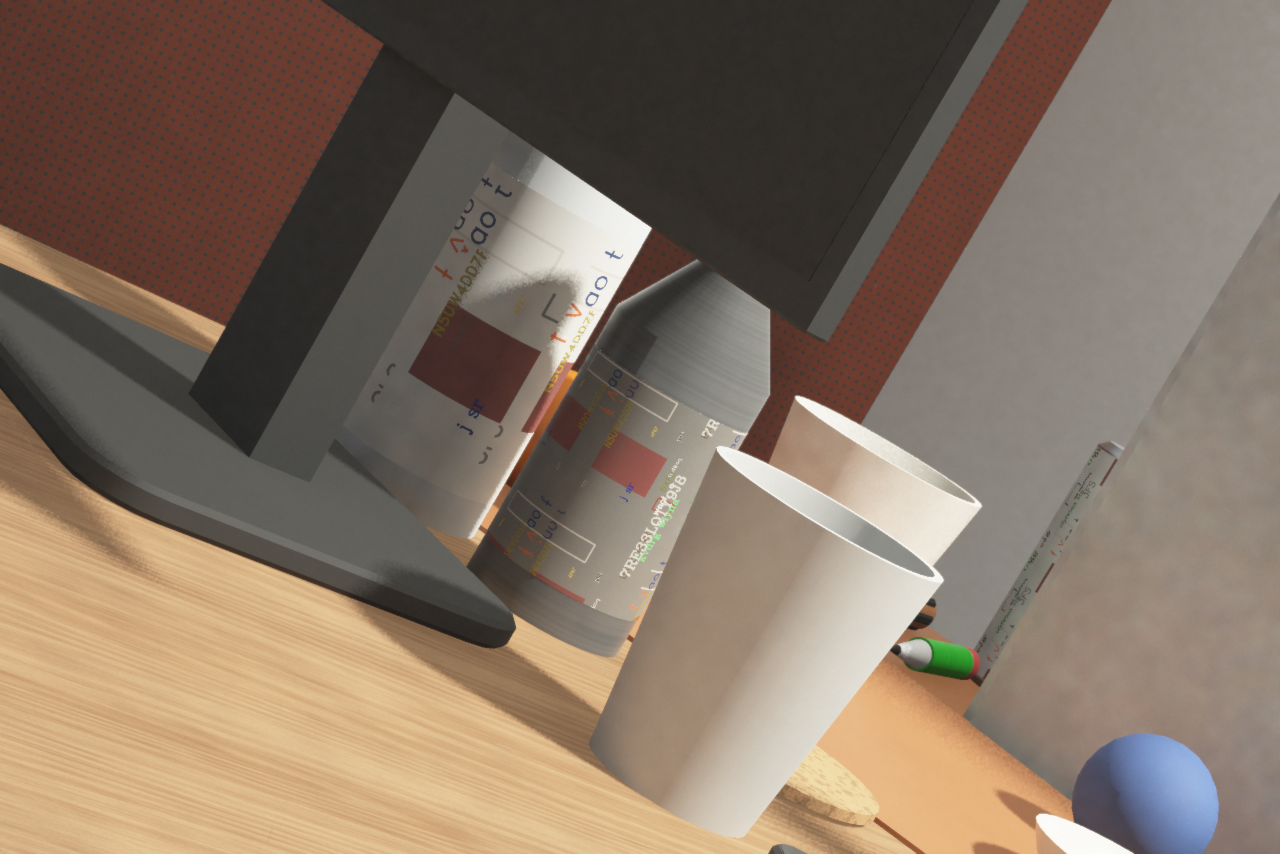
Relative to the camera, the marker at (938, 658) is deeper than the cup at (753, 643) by 1.6 feet.
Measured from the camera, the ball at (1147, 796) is 3.6 feet away.
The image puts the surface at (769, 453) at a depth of 14.2 feet.
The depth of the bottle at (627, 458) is 3.2 feet.
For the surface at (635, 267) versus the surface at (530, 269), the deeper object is the surface at (635, 267).
